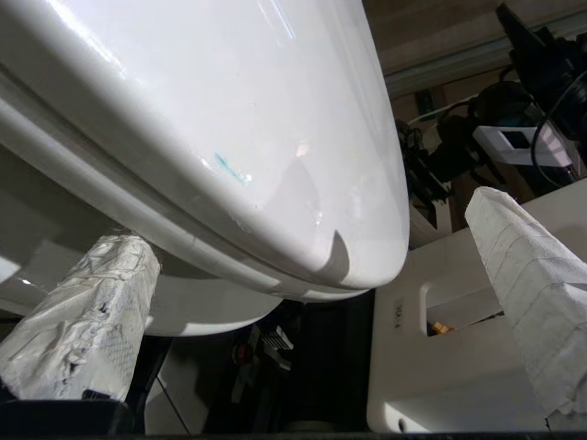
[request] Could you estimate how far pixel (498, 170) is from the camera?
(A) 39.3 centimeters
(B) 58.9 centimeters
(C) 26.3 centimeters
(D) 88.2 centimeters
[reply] B
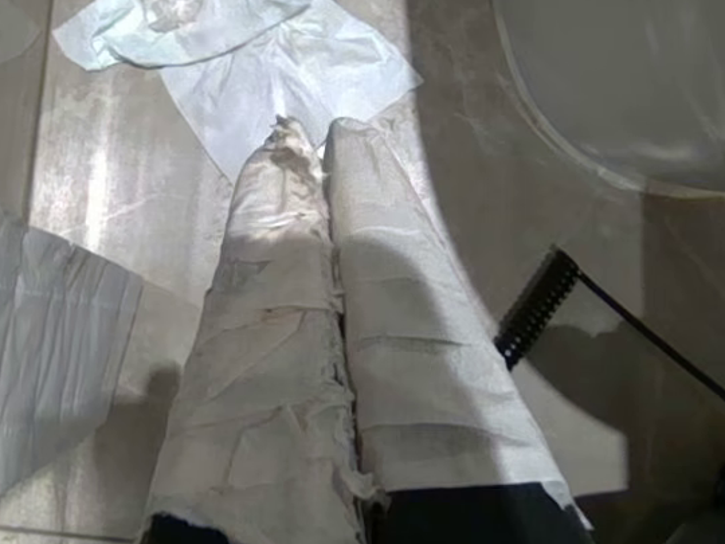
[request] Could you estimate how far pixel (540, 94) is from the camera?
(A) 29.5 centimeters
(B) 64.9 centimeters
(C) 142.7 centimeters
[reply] B
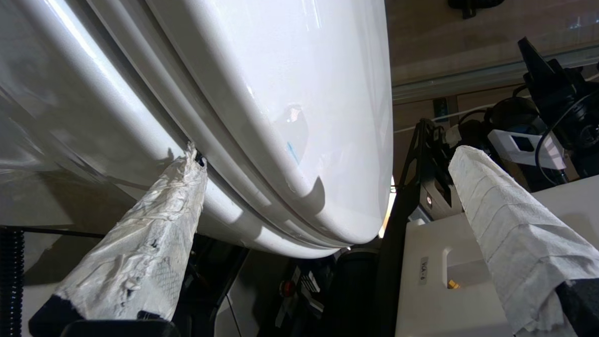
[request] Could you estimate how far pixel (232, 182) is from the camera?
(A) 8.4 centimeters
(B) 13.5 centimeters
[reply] B
